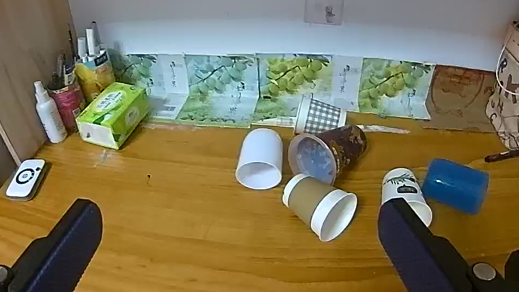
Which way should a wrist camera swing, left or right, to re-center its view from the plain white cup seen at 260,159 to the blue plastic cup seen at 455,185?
Right.
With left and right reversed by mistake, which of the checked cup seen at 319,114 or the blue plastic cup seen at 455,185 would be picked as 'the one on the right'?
The checked cup.
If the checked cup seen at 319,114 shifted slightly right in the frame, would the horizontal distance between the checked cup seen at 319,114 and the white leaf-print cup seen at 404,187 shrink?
Yes.
